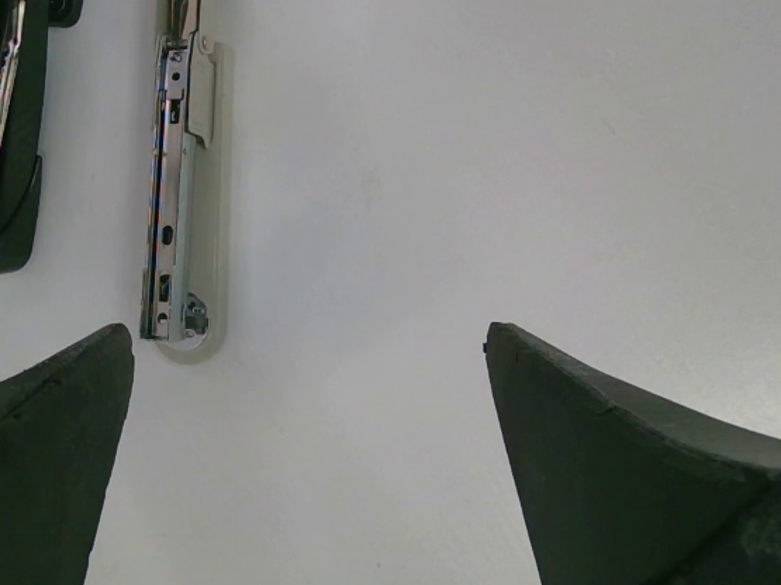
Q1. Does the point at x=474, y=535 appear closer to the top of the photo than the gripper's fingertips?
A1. no

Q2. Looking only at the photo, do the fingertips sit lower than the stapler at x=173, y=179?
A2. yes

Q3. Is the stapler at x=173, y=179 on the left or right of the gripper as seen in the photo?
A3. left

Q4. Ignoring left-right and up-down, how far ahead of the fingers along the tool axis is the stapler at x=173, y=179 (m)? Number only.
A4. 0.121

